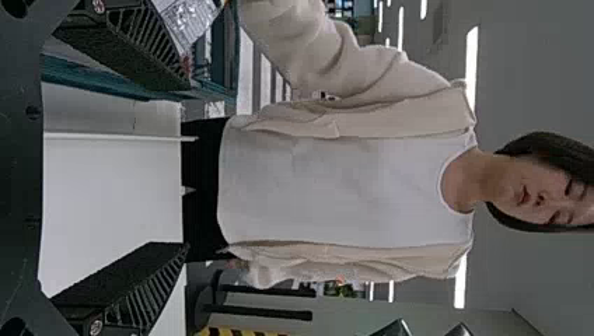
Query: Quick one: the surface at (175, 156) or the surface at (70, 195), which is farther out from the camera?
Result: surface at (175, 156)
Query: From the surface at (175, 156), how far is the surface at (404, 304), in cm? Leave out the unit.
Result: 289.6
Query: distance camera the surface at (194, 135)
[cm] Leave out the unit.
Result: 76.1
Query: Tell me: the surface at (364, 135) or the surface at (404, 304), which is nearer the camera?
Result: surface at (364, 135)
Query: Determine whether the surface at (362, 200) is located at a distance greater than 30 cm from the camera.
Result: yep
